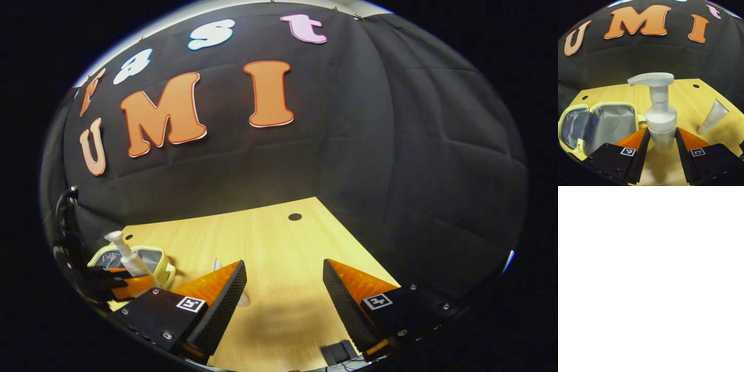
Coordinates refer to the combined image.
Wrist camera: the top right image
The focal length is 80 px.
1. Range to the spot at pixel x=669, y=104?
42.4 centimetres, roughly.
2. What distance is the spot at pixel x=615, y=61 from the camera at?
Close to 49.7 centimetres.
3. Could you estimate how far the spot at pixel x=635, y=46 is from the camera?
Maybe 44.3 centimetres.
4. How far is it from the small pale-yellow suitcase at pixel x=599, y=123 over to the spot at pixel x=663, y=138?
Roughly 34.7 centimetres in a straight line.
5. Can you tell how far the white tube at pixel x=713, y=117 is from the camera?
It's 17.6 centimetres away.
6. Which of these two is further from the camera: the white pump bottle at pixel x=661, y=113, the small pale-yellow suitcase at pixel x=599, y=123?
The small pale-yellow suitcase, it's more distant.
